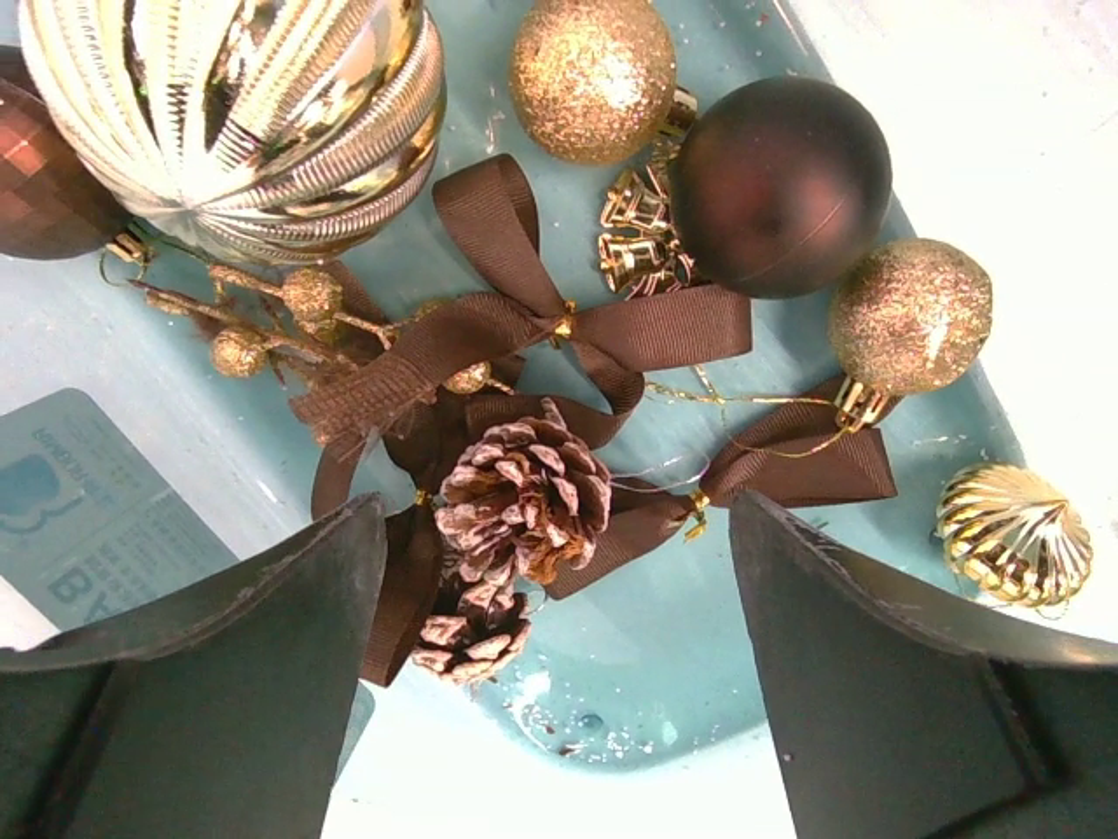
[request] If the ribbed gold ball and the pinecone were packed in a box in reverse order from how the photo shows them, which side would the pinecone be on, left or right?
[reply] left
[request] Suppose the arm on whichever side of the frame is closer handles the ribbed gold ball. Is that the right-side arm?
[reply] no
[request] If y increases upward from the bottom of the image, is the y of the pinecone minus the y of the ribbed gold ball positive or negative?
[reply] negative
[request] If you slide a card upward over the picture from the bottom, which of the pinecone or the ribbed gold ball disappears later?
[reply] the ribbed gold ball
